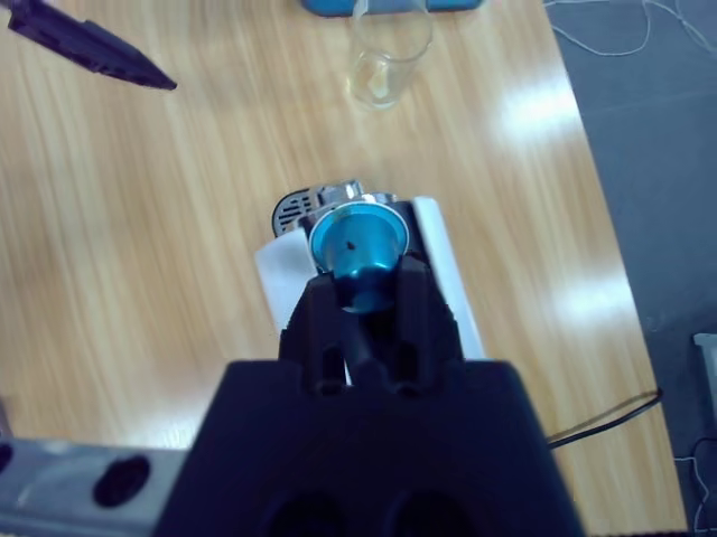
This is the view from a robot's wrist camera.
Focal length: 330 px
the spot at pixel (109, 182) camera range: 32 centimetres
range to the spot at pixel (34, 120): 30 centimetres
less depth (the spot at pixel (585, 326) vs the spot at pixel (307, 107)): The spot at pixel (307, 107)
camera depth of the spot at pixel (558, 186): 41 centimetres
